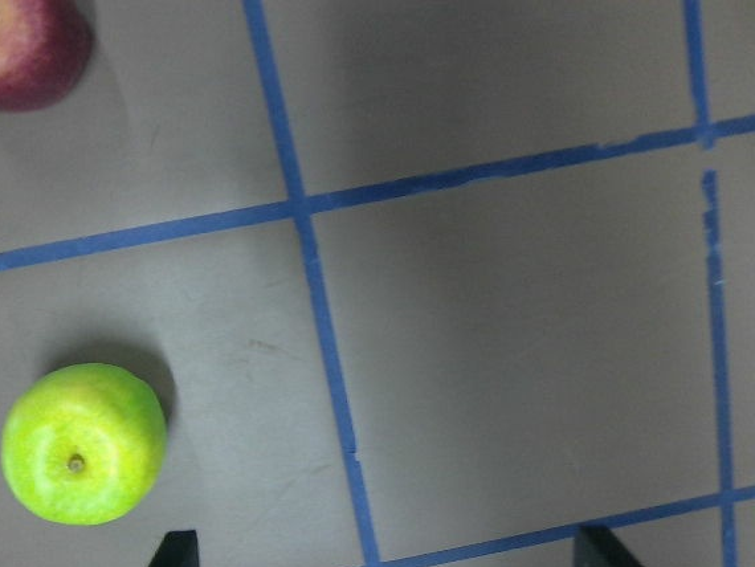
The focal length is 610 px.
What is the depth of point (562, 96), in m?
0.343
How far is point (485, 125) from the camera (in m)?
0.344
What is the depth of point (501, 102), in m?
0.342
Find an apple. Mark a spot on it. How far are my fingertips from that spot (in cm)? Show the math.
Where the fingertips would meet: at (382, 540), depth ≈ 16.0 cm
Apple: at (85, 431), depth ≈ 29.7 cm
Forward = object depth - fingertip depth = 29.7 - 16.0 = 13.7 cm
Right of the fingertips ≈ -13.3 cm
Down from the fingertips ≈ -0.4 cm
Straight-line distance = sqrt(forward^2 + right^2 + down^2) = sqrt(13.7^2 + (-13.3)^2 + (-0.4)^2) = 19.1 cm
